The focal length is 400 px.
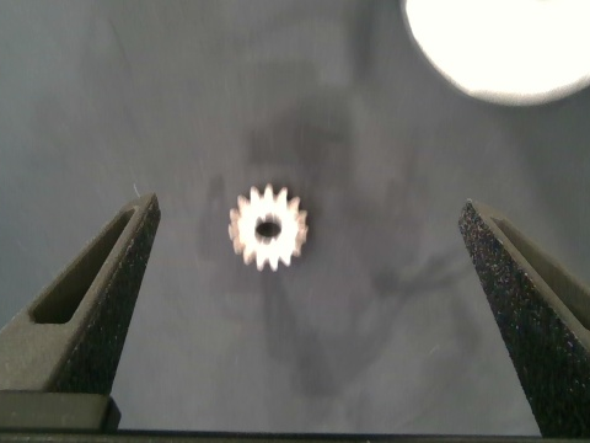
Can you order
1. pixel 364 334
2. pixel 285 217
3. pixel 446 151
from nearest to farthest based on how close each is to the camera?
pixel 285 217 < pixel 446 151 < pixel 364 334

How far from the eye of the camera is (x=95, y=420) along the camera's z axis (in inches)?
2.34

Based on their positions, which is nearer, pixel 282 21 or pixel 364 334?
pixel 282 21

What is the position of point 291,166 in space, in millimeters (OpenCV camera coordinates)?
(-2, -33, 241)

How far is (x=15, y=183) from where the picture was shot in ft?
0.774

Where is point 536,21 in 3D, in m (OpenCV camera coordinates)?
(0.134, -0.111, 0.227)

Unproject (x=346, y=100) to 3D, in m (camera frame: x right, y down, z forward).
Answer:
(0.029, -0.071, 0.235)

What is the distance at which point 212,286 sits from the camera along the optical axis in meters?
0.255

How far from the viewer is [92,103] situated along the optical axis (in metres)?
0.228

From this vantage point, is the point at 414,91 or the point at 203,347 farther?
the point at 203,347

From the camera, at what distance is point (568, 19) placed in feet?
0.743

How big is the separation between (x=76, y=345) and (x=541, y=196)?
0.266 m

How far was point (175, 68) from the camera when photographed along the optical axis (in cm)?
22.7

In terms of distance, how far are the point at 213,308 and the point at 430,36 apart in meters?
0.209

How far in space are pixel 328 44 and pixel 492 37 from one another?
0.092 m

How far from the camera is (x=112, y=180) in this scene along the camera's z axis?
0.238 metres

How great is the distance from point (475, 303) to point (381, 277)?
65 millimetres

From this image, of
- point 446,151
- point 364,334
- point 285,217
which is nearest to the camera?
point 285,217

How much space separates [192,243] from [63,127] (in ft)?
0.338

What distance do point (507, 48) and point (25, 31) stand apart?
0.274m

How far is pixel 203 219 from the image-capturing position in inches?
9.67

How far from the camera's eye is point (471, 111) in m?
0.240
